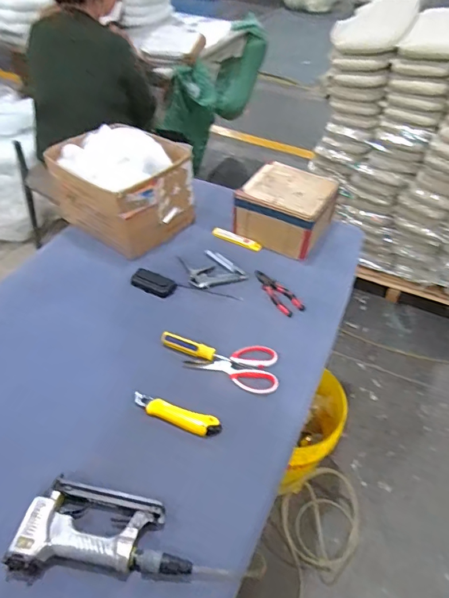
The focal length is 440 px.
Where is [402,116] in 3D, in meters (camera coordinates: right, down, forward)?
(0.663, -0.678, 1.642)

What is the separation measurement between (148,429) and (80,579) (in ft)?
0.798

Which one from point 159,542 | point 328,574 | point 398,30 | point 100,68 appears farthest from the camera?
point 100,68

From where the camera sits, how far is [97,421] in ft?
2.567

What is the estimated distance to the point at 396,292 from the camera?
2061mm

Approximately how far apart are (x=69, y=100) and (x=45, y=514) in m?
1.671

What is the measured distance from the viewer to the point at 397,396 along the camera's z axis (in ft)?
5.545

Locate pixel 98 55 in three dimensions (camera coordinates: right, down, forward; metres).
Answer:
(-0.494, -0.953, 1.730)

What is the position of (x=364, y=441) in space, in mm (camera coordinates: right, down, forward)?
(534, 541, 1681)

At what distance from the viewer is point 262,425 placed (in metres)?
0.810

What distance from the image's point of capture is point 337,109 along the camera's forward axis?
5.661ft

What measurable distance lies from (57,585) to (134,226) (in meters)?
0.719

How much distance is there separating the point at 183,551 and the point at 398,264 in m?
1.645

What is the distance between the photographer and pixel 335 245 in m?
1.202

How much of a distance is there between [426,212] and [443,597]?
4.335 feet

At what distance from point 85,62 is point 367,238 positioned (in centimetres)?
139.1

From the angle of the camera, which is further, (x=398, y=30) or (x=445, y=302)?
(x=445, y=302)

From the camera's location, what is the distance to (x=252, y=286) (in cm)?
106.1

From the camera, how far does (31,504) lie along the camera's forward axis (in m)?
0.676

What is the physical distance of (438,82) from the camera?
1.512m

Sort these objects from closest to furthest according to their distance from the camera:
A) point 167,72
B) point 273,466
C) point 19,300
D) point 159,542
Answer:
1. point 159,542
2. point 273,466
3. point 19,300
4. point 167,72

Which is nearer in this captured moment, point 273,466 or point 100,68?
point 273,466

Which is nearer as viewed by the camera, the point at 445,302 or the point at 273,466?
the point at 273,466
